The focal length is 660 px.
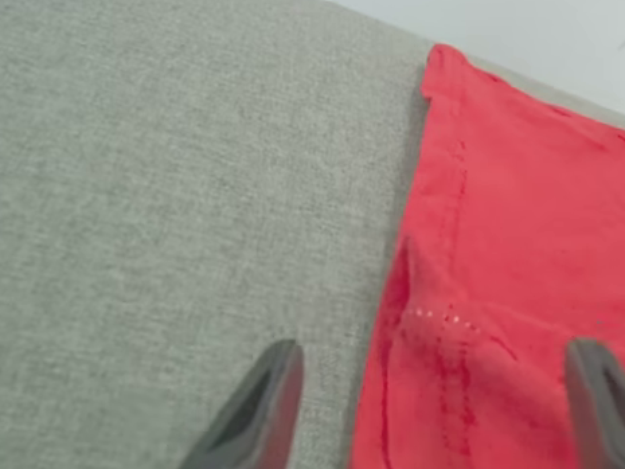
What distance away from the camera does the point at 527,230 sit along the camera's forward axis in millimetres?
211

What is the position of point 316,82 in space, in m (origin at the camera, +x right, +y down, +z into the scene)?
(0.003, -0.054, 0.248)

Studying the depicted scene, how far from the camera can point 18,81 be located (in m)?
0.20

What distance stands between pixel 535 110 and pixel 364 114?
8.0cm

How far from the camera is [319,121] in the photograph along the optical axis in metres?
0.23

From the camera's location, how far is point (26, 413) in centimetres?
12.2

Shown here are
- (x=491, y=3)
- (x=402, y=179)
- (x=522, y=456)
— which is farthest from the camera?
(x=491, y=3)

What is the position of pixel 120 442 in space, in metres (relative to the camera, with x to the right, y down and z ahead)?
(-0.035, 0.039, 0.122)

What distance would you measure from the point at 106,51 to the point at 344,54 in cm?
9.7

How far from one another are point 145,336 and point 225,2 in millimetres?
182

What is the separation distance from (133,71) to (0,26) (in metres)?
0.04

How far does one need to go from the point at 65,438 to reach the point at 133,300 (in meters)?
0.04

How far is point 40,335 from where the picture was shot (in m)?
0.14

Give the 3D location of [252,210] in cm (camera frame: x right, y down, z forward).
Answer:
(-1.5, -0.6, 17.9)

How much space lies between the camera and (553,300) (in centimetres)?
18.5

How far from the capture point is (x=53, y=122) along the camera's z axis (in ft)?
0.61

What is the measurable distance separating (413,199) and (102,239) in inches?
3.28

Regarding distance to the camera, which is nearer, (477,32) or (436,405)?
(436,405)

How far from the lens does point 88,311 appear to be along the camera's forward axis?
5.60 inches

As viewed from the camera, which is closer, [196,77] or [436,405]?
[436,405]

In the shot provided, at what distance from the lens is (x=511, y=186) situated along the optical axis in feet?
0.75

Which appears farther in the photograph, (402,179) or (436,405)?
(402,179)

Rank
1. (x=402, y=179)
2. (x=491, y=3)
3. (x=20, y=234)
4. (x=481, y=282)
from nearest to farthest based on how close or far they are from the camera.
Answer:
(x=20, y=234) → (x=481, y=282) → (x=402, y=179) → (x=491, y=3)
